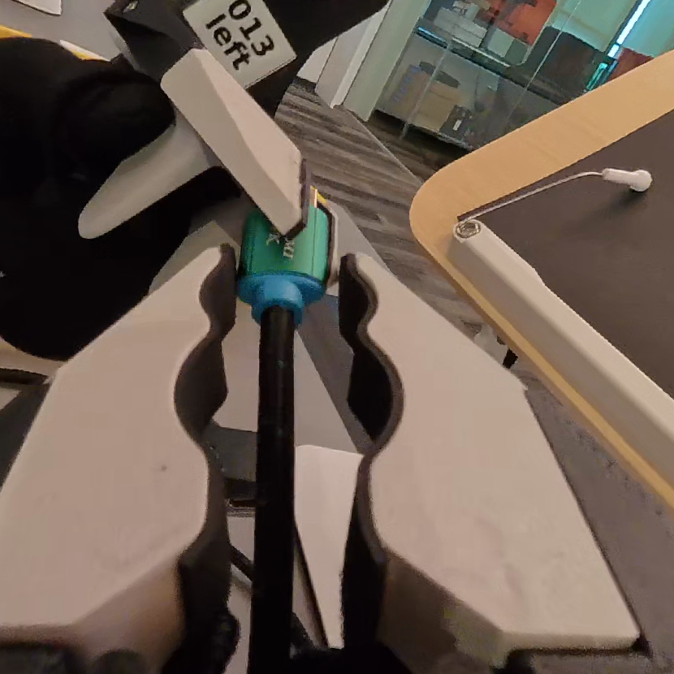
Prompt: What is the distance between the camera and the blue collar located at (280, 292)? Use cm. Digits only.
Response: 13.6

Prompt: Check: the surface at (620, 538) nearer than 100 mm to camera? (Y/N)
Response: Y

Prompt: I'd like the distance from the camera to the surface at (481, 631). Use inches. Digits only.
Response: 2.6

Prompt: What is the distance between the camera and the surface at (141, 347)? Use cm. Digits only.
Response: 10.0

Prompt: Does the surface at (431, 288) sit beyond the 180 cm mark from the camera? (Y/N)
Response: Y

